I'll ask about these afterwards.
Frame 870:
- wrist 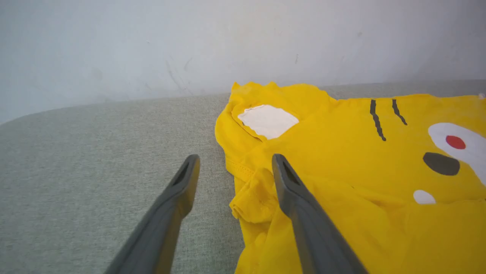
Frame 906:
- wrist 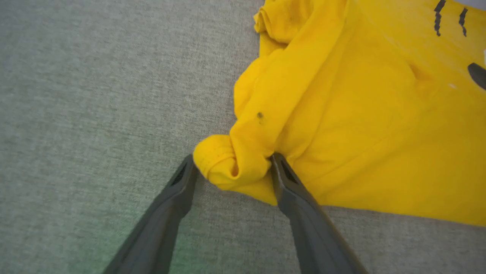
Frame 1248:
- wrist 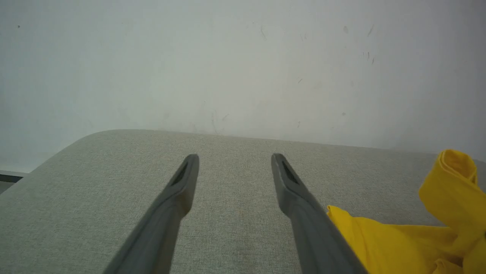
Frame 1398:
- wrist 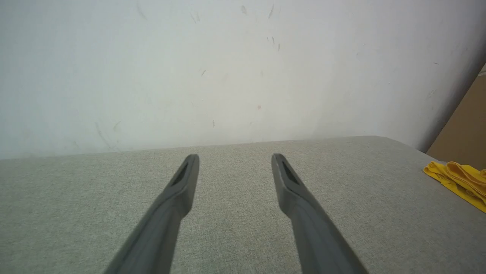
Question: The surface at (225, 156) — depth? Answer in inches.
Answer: 12.7in

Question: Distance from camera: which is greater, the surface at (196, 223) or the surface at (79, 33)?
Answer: the surface at (79, 33)

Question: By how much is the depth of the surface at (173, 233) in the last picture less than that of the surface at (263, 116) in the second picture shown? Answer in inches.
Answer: 0.9in

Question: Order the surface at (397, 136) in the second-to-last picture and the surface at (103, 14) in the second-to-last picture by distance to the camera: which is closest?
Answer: the surface at (103, 14) in the second-to-last picture

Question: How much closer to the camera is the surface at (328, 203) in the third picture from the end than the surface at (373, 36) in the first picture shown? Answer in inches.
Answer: 10.8in

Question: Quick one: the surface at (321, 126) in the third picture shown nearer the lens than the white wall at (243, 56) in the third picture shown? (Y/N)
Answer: N

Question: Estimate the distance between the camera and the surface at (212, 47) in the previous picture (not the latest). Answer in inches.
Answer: 18.9in

